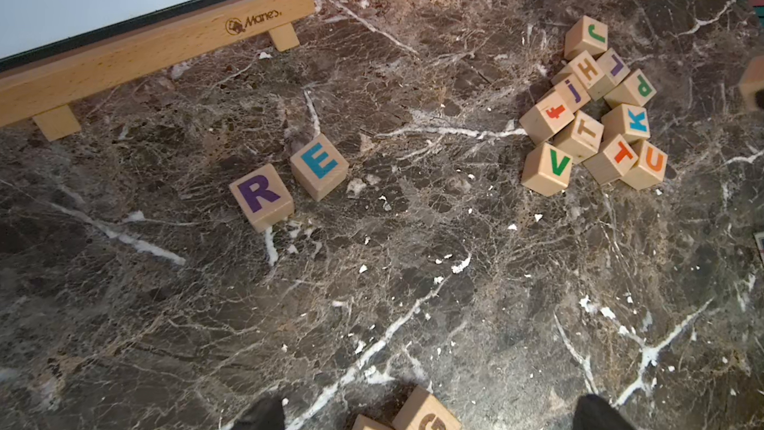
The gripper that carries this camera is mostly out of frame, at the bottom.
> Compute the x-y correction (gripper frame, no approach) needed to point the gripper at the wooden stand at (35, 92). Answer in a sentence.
Move 20.3 cm left and 5.0 cm up to align with the wooden stand at (35, 92).
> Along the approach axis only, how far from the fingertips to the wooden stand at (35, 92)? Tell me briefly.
Roughly 13.3 cm.
